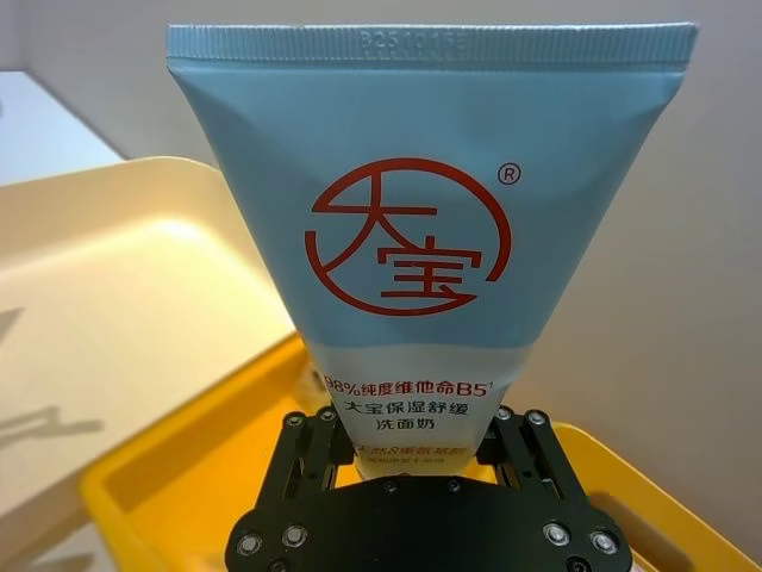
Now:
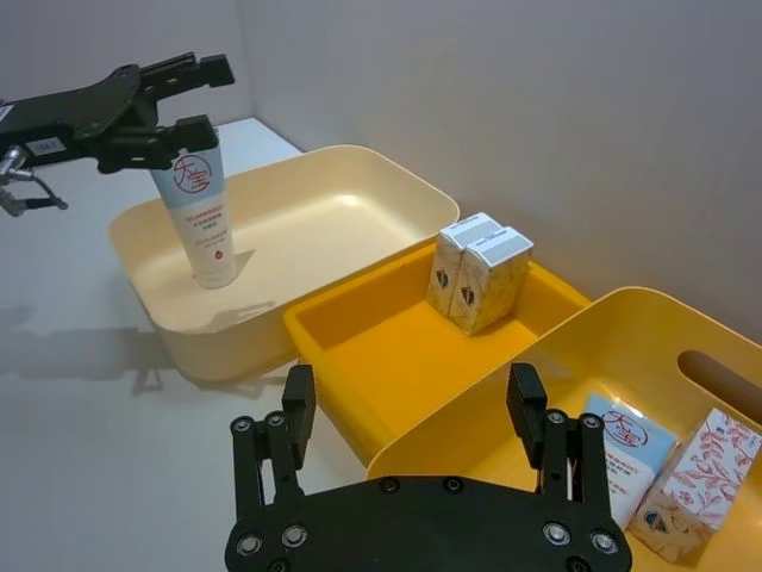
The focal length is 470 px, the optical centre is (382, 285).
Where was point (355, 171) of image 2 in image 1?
[189, 192]
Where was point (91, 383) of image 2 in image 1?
out of view
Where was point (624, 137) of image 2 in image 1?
hidden
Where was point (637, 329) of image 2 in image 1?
hidden
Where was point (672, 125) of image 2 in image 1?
[634, 261]
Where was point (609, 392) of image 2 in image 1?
hidden
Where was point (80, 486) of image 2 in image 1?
out of view
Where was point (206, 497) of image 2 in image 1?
out of view
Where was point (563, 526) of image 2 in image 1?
on the gripper
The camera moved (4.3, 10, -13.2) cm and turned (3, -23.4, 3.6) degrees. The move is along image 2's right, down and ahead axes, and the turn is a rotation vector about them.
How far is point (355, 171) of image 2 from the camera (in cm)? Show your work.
Match in image 1: (189, 192)
Lens distortion: small
With the camera's turn undone = (189, 192) rotated by (-3, 23.4, -3.6) degrees = (387, 229)
Parallax in y = 229 − 171 = 58 px
Pixels from centre = 229 − 285 = -56 px
Depth = (focal length × move down − pixels from centre × move ahead) / parallax = (470 × 10 − (-56) × (-13.2)) / 58 = (4700 − 739.2) / 58 = 3960.8 / 58 = 68.3 cm
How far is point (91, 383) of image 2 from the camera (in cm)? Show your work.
Match in image 1: out of view, so can't triangulate
Estimated depth ≈ 44.8 cm
